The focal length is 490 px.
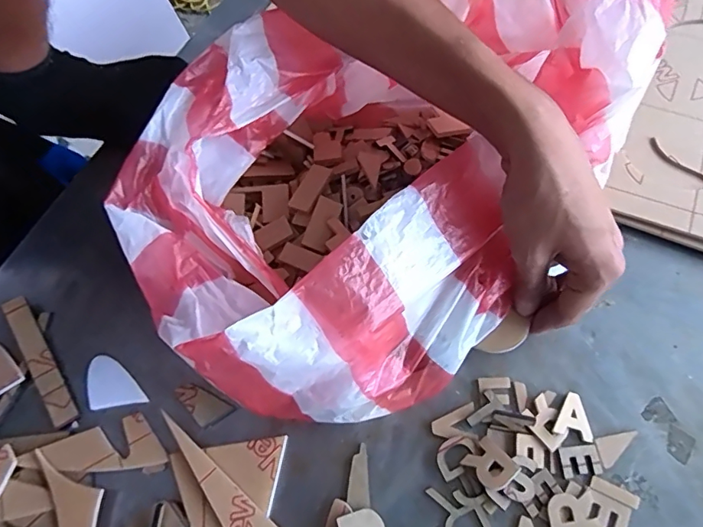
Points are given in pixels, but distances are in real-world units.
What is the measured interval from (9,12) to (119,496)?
0.305m

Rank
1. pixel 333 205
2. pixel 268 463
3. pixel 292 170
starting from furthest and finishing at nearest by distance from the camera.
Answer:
pixel 292 170 > pixel 333 205 > pixel 268 463

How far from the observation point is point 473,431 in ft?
1.034

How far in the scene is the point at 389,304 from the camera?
272 millimetres

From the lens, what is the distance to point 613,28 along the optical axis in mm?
249

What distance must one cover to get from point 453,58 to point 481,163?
67 mm

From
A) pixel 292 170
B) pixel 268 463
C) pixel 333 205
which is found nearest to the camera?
pixel 268 463

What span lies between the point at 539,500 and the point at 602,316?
133mm

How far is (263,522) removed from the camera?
303 millimetres

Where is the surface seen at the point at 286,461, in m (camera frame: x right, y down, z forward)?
(-0.041, 0.128, 0.322)

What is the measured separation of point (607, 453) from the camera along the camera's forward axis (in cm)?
29.7

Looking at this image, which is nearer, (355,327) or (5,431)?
(355,327)

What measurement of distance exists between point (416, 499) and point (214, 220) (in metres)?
0.217

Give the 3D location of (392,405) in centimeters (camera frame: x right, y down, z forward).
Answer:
(2.7, 9.1, 31.4)

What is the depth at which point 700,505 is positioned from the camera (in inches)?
11.11

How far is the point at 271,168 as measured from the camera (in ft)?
1.299

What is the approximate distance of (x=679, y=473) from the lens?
290 millimetres

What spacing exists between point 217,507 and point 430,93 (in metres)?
0.284

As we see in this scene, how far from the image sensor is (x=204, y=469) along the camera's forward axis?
0.319 metres

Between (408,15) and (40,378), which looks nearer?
(408,15)

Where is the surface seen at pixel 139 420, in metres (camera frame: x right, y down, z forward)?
(-0.142, 0.106, 0.345)

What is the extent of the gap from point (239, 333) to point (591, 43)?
24.9cm

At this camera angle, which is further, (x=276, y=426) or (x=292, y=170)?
(x=292, y=170)
